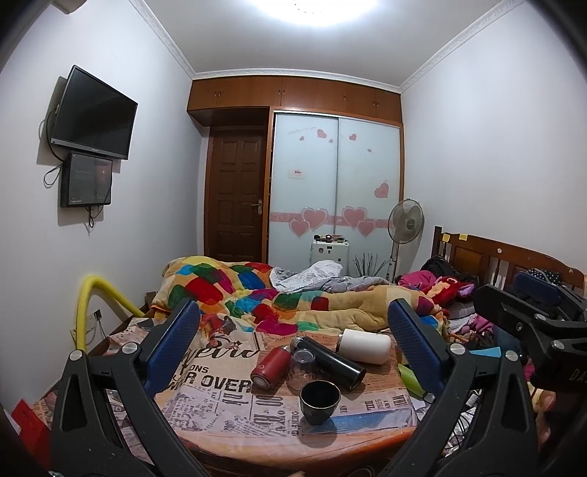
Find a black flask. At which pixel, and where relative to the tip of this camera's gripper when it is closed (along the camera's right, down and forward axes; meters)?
(330, 361), offset (0.085, 0.255, 0.330)

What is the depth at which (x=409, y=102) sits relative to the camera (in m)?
1.990

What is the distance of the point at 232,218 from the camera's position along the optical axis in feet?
9.786

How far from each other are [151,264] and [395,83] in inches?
129.68

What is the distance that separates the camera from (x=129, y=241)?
1.422 meters

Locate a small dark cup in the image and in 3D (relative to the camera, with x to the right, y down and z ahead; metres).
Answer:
(320,402), at (0.052, 0.322, 0.349)

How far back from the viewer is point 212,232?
9.859ft

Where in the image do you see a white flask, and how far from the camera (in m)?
(365, 346), 0.498 m

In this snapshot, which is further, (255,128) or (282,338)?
(255,128)

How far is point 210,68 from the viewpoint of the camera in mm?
1957

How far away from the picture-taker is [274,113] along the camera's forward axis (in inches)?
87.02

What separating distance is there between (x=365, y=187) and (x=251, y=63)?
6.271 feet

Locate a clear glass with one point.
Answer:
[300, 369]

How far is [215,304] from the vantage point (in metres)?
0.883

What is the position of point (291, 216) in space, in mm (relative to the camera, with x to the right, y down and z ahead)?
(-26, -215, 2411)

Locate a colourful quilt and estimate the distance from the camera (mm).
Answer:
(257, 290), 1165 mm

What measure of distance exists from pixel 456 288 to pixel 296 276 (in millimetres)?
956

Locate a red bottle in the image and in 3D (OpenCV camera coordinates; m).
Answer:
[270, 367], at (-0.052, 0.289, 0.437)

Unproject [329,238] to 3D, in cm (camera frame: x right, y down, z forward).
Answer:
(34.8, 2.2, 220.8)

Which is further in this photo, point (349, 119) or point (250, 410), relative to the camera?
point (349, 119)

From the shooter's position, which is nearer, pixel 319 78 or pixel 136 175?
pixel 136 175

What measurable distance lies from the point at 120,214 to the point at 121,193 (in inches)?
5.94

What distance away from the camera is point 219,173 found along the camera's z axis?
2892 mm
